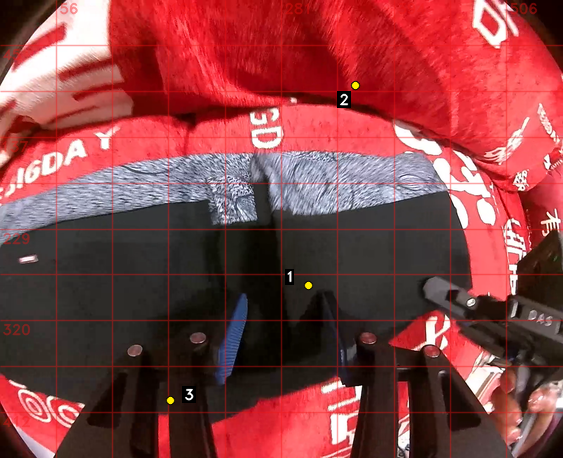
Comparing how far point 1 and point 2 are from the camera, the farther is point 2.
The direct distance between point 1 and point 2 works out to 22.0cm.
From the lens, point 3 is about 4.8cm away.
